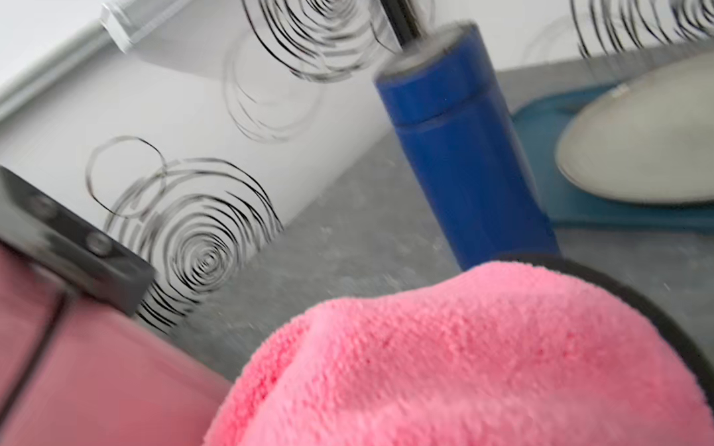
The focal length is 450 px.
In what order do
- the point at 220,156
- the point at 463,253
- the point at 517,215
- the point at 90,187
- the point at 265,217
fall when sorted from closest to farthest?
the point at 517,215, the point at 463,253, the point at 90,187, the point at 220,156, the point at 265,217

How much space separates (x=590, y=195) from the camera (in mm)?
462

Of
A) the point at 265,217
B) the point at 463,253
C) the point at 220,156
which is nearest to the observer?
the point at 463,253

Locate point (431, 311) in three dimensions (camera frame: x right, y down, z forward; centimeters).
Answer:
(1.4, 1.7, 9.6)

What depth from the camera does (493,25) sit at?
31.54 inches

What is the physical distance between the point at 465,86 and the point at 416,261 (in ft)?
0.87

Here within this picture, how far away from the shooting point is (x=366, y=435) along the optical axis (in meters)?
0.07

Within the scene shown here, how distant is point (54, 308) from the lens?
0.267 ft

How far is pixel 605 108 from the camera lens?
0.53 metres

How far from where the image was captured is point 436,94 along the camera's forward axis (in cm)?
26.8

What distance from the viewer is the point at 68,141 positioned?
22.83 inches

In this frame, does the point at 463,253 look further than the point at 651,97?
No

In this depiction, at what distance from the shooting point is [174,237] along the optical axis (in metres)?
0.69

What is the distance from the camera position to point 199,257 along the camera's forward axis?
721mm

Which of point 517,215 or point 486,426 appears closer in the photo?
point 486,426

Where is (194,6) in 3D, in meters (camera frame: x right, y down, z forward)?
(-0.258, -0.322, 0.666)

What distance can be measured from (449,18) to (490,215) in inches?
25.43

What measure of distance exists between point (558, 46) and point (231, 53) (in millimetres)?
498

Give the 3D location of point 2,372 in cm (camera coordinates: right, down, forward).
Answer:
(-6.6, 2.6, 7.0)

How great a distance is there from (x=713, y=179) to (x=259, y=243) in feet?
1.91

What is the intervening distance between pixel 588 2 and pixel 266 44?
0.46 m

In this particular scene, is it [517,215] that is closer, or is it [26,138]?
[517,215]

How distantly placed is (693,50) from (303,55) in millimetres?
509
